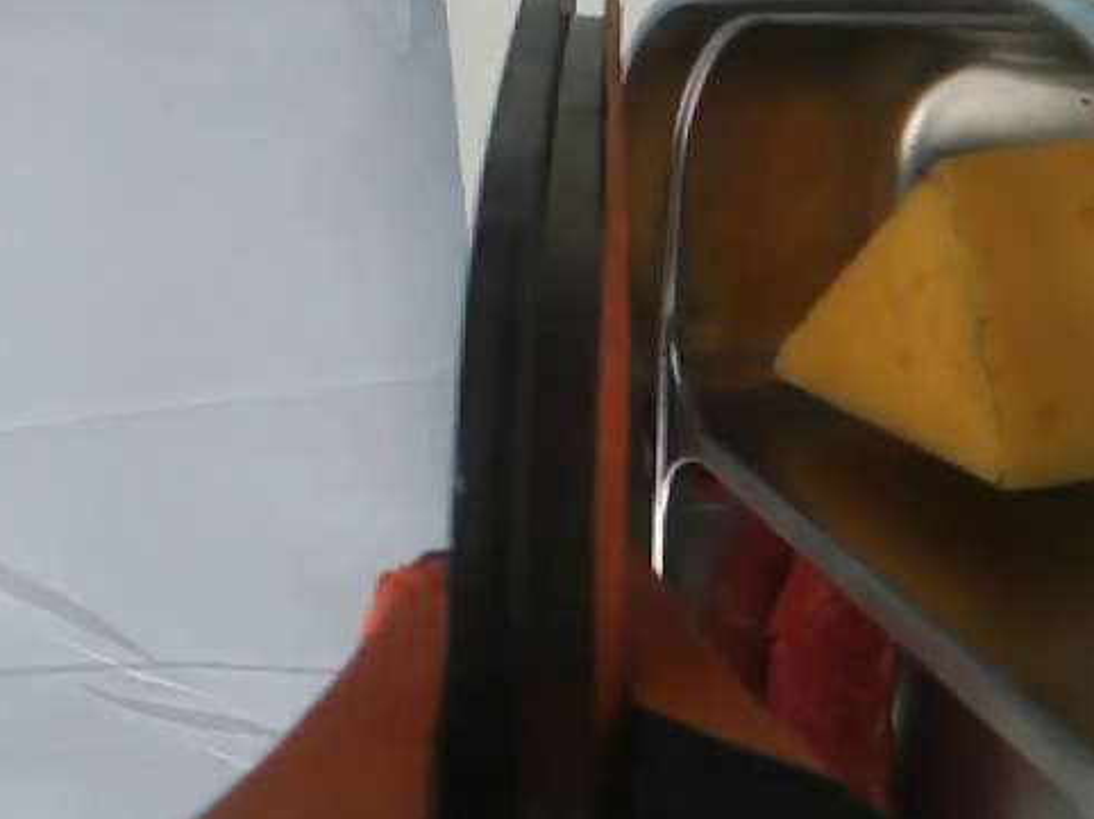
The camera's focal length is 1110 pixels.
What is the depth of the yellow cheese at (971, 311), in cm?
16.4
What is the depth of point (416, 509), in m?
0.68
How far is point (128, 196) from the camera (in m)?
0.65
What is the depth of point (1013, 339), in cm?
16.2
